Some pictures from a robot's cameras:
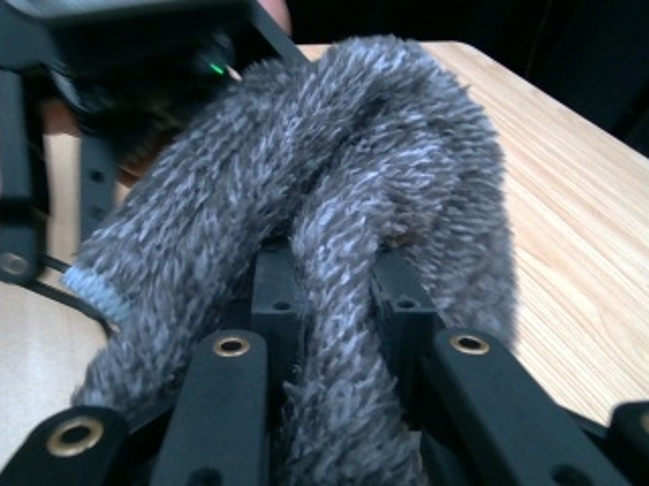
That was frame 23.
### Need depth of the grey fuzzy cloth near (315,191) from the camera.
~4 inches

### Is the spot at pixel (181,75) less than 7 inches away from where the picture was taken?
yep

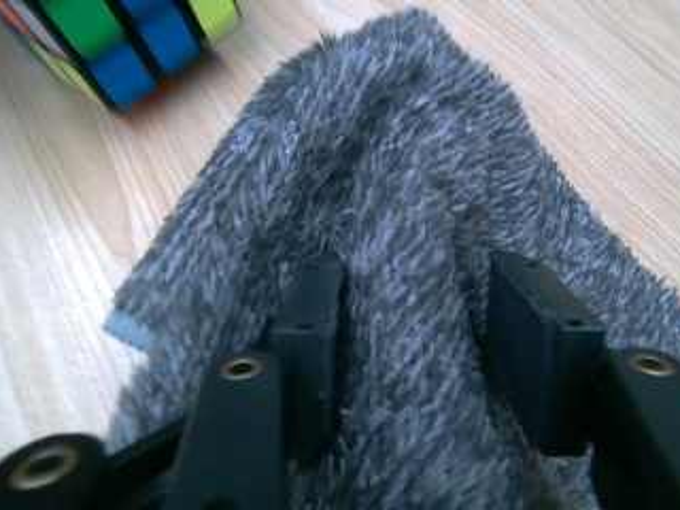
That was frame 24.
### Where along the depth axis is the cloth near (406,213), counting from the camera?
~5 inches

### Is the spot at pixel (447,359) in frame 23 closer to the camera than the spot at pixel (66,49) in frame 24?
yep

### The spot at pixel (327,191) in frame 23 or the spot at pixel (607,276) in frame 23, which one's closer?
the spot at pixel (327,191) in frame 23

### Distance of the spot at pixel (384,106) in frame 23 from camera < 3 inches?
nope

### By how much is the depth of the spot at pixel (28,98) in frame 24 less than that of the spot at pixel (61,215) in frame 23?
4 inches

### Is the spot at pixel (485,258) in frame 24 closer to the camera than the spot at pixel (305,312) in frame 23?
nope

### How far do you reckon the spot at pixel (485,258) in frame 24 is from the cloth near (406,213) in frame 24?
~1 inch

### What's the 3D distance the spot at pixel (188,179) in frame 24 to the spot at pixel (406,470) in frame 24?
~5 inches

